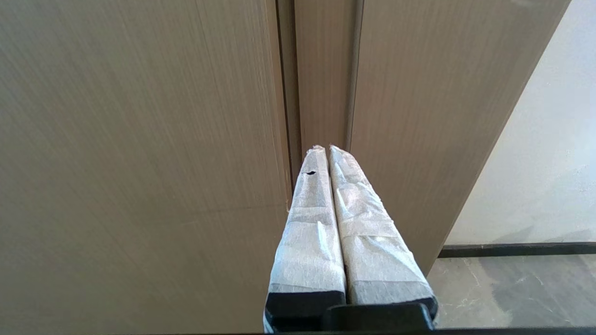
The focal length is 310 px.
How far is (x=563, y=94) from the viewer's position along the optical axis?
1.696 ft

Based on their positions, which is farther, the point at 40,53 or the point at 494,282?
the point at 494,282

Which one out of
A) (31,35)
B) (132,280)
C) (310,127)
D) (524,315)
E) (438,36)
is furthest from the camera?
(524,315)

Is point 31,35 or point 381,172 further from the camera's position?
point 381,172

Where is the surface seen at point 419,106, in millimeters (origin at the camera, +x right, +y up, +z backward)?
(132, 66, -341)

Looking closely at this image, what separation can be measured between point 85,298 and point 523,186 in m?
0.904

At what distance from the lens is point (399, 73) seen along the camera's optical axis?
314 mm

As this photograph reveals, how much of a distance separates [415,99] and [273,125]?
158mm

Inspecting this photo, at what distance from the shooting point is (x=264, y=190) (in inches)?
13.96

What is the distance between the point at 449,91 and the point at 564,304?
0.745 meters

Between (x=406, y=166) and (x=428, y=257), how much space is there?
9.94 inches

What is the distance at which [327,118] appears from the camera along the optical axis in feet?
1.209

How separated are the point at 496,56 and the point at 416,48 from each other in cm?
8.0

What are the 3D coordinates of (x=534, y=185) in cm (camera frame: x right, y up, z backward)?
(51.2, -3.9, -66.9)

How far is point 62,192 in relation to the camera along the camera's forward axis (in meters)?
0.359

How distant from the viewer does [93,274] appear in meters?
0.500

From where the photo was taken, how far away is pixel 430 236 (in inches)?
20.38

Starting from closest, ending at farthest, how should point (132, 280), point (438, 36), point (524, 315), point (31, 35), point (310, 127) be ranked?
point (31, 35) → point (438, 36) → point (310, 127) → point (132, 280) → point (524, 315)

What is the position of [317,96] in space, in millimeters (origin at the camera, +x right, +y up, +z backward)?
(22, 79, -348)

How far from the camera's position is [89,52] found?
9.68 inches

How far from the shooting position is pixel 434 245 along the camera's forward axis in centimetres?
53.7

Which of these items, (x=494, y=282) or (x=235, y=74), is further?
(x=494, y=282)

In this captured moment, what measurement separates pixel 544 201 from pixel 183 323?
84.2 centimetres
